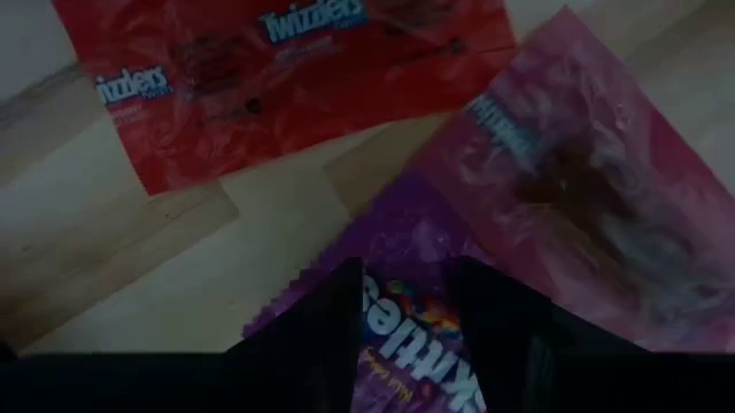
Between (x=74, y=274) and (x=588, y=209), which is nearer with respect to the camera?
(x=588, y=209)

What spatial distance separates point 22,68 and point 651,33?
0.18m

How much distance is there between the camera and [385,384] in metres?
0.10

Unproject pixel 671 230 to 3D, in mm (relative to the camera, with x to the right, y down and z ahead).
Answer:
(80, 5, 97)

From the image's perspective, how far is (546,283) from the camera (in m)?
0.10

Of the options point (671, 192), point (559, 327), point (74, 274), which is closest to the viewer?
point (559, 327)

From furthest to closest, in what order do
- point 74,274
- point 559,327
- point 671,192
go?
1. point 74,274
2. point 671,192
3. point 559,327

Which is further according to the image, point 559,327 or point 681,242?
point 681,242

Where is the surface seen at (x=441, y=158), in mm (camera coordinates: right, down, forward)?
(20, -14, 102)

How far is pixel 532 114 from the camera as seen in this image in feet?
0.32

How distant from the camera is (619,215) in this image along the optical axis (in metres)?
0.10

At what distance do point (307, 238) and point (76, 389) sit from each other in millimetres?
82

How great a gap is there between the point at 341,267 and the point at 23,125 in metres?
0.11

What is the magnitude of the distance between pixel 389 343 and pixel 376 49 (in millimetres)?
81

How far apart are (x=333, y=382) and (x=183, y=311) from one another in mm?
81

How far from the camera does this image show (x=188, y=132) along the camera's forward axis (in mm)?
108

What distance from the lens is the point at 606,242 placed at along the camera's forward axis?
3.90 inches

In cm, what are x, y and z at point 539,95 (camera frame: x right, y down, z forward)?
(4.4, -3.0, 9.6)

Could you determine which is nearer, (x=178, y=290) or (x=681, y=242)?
(x=681, y=242)

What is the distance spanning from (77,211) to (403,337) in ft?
0.36

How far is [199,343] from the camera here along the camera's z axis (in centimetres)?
12.8

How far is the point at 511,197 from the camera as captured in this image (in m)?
0.10

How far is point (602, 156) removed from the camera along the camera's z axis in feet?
0.31
